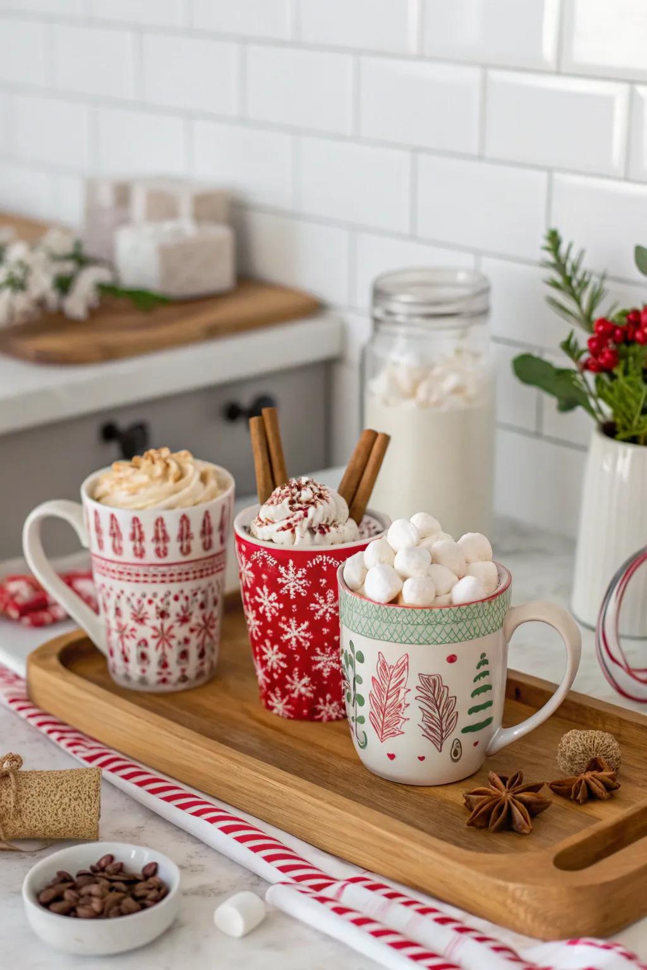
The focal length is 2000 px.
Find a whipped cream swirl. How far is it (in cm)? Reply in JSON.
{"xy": [159, 481], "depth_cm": 114.2}
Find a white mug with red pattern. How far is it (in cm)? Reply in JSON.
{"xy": [145, 584], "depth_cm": 113.8}
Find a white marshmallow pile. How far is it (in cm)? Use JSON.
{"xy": [423, 566], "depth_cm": 102.0}
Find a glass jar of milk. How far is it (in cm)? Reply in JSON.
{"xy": [433, 396], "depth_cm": 136.6}
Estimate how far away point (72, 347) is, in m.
1.561
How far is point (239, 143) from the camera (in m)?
1.744
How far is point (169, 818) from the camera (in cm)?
105.2
